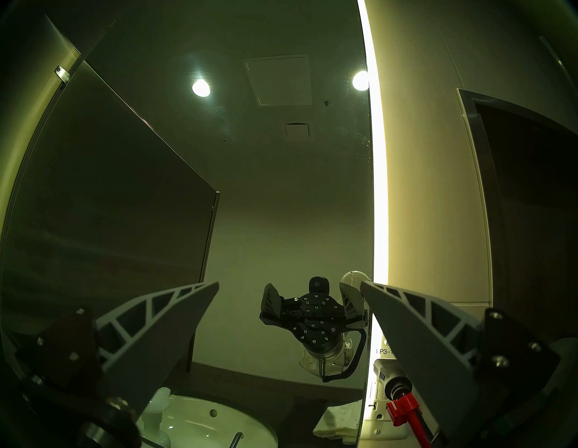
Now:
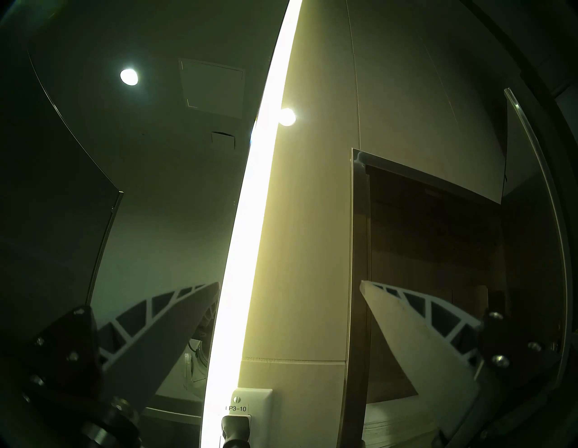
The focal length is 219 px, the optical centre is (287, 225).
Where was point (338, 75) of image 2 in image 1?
[418, 29]
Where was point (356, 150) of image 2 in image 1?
[461, 90]
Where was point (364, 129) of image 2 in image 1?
[460, 73]
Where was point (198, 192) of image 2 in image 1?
[284, 183]
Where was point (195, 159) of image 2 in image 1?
[275, 153]
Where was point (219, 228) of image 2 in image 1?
[308, 213]
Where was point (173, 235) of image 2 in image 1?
[267, 226]
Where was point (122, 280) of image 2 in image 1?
[229, 270]
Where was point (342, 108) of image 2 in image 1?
[434, 57]
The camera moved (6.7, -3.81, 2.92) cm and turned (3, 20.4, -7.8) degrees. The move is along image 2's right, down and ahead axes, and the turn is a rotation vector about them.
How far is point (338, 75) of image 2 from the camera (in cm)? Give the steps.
Same point in image 1: (418, 29)
Lens distortion: too large to triangulate
Depth ≈ 41.4 cm
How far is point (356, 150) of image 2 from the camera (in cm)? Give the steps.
Same point in image 1: (461, 90)
Lens distortion: too large to triangulate
Depth ≈ 35.0 cm
